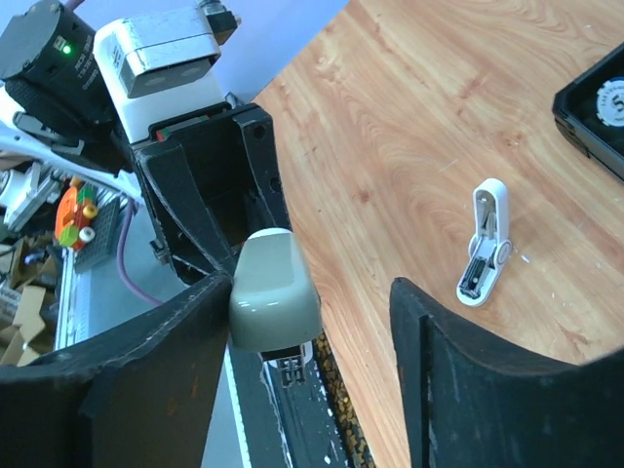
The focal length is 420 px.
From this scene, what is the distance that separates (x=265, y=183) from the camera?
9.69 inches

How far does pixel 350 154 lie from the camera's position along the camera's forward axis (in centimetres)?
53.7

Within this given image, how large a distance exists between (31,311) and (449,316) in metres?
3.263

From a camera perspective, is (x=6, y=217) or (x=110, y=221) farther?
(x=6, y=217)

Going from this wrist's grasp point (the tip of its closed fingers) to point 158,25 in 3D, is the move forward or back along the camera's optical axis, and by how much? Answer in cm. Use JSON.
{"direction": "forward", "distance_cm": 3.0}

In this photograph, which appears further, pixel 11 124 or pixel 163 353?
pixel 11 124

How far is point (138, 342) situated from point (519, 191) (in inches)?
14.81

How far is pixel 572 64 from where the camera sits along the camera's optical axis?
38.9 centimetres

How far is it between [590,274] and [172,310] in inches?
13.06

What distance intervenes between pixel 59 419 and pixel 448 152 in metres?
0.441

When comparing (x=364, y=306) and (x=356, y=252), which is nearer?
(x=364, y=306)

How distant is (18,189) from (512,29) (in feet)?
4.574

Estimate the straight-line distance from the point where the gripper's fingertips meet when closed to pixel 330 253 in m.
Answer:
0.349

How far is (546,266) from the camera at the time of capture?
1.118ft

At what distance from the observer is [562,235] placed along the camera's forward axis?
34.2 cm

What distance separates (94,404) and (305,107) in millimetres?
612

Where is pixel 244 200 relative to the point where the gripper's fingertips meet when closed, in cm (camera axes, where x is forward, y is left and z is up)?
(11.1, 4.1, 3.8)

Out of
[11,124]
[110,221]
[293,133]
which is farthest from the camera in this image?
[110,221]

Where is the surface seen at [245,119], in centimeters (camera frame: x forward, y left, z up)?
(23.4, 3.7, 6.4)

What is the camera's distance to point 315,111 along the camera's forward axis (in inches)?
24.29

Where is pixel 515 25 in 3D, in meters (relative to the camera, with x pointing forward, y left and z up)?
(0.447, -0.224, 0.229)

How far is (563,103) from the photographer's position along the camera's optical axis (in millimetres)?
333

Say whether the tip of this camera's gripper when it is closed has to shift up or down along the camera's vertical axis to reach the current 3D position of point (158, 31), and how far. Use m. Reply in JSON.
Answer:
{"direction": "up", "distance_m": 0.103}

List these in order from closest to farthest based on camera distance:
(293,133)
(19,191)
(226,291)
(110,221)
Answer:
(226,291), (293,133), (110,221), (19,191)

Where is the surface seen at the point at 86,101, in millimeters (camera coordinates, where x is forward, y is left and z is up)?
(256, 136, 80)

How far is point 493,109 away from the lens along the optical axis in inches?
16.82

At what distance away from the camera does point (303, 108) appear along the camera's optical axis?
2.087ft
